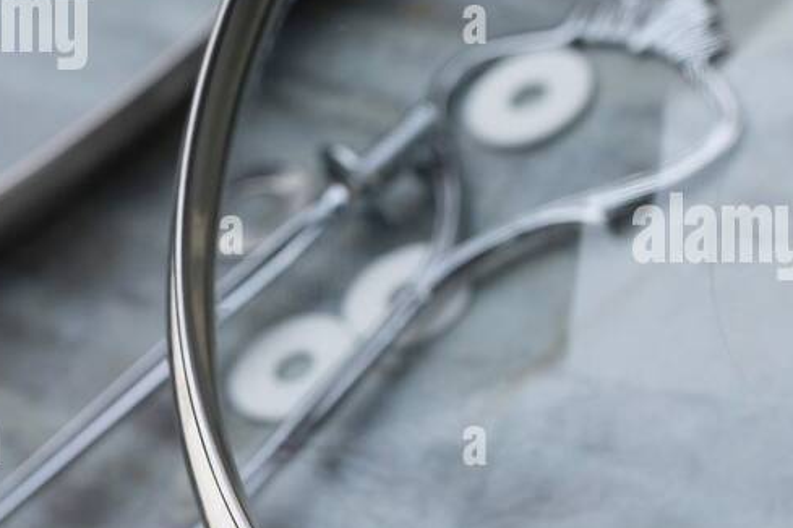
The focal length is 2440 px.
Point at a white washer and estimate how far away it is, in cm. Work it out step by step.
Position in the image: (529, 97)
Edge pixels: (464, 125), (594, 70)
Size in the image = sqrt((594 - 464)^2 + (125 - 70)^2) = 141 px
Real size: about 2.2 cm
Distance = focal length * real size / size in the image = 2440 * 2.2 / 141 = 38.1 cm
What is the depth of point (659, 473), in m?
0.309
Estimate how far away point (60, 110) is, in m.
0.424
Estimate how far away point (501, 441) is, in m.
0.323
